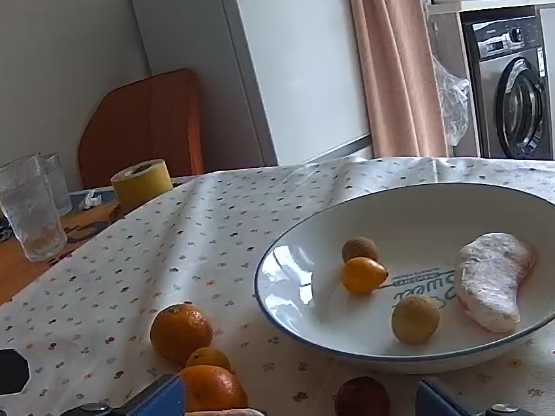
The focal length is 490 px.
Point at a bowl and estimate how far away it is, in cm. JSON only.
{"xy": [416, 228], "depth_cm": 35.8}
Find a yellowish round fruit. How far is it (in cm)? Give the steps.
Pixel: (416, 317)
Edges: (415, 294), (415, 343)
Apparent size = 343 − 294 = 49 px
Actual size ≈ 2.6 cm
Depth = focal length × actual size / apparent size = 490 × 2.6 / 49 = 26.0 cm
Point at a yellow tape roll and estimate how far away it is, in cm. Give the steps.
Pixel: (145, 181)
Edges: (116, 195), (166, 169)
Apparent size = √((166 − 116)² + (195 − 169)²) = 56 px
Actual size ≈ 7.6 cm
Depth = focal length × actual size / apparent size = 490 × 7.6 / 56 = 66.5 cm
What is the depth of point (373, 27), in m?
1.173
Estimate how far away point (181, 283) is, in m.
0.390
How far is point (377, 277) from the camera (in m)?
0.307
